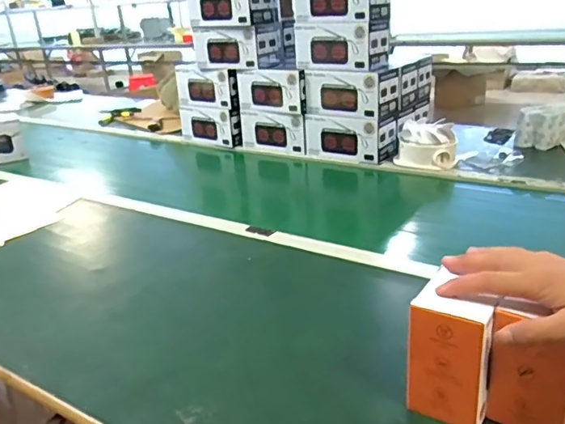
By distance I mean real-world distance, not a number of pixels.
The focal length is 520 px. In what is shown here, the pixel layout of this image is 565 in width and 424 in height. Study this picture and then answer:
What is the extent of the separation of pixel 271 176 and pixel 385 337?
2.624 ft

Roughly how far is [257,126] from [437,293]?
93.1cm

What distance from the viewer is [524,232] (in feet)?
3.369

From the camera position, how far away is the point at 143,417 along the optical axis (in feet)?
1.584

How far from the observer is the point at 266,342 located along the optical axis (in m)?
0.576

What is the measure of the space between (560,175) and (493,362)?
84.0 centimetres

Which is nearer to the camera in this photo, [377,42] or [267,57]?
[377,42]

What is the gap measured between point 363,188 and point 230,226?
42.9 centimetres

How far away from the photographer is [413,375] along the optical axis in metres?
0.452

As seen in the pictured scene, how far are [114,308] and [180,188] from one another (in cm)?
86.1

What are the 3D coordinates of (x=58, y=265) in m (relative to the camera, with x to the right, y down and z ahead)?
(-0.334, 0.079, 0.790)

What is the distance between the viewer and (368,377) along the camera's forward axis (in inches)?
20.38

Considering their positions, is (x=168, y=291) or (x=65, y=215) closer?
(x=168, y=291)

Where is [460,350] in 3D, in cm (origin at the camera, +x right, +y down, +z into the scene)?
(14.5, 11.3, 41.7)

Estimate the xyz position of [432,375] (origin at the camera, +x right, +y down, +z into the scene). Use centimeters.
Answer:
(13.0, 14.1, 44.1)

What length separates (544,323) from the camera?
36.8 centimetres

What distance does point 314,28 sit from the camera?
3.781 feet

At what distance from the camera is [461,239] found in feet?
3.688

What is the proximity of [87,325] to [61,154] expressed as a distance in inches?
41.54

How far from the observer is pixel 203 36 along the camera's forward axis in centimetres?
128.3

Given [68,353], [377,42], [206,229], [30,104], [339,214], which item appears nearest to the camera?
[68,353]

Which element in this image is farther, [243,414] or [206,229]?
[206,229]

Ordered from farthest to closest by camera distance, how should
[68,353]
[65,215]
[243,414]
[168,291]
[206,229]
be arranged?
[65,215], [206,229], [168,291], [68,353], [243,414]
